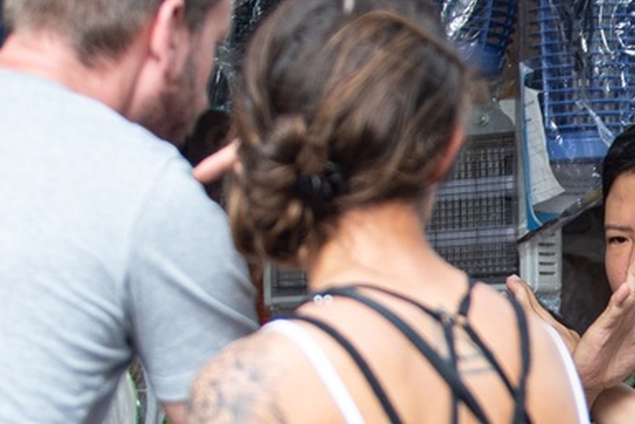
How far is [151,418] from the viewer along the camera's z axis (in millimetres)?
6941

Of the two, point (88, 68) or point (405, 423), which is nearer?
point (405, 423)

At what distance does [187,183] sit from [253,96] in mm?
274

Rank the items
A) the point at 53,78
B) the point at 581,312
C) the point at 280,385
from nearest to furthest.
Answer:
the point at 280,385 < the point at 53,78 < the point at 581,312

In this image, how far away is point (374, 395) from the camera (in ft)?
9.25

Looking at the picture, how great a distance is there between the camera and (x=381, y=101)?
290 cm

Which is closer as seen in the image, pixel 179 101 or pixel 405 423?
pixel 405 423

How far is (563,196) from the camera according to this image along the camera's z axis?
5.82 m

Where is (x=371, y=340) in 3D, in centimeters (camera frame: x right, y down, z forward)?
(5, 12, 287)

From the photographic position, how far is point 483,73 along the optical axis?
5894mm

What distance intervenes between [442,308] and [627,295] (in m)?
1.40

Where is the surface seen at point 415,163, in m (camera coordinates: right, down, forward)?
(0.10, -0.05, 2.98)

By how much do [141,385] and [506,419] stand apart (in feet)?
13.5

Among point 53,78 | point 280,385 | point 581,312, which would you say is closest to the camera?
point 280,385

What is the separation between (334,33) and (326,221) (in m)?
0.19

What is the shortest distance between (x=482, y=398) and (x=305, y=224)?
25 centimetres

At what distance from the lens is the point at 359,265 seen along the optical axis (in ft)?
9.92

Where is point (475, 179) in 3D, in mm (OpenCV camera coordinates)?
(329, -67, 6292)

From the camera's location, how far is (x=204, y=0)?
11.4ft

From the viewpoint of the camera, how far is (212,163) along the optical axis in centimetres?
370

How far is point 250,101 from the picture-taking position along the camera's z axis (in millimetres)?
3013

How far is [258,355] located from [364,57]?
31 centimetres
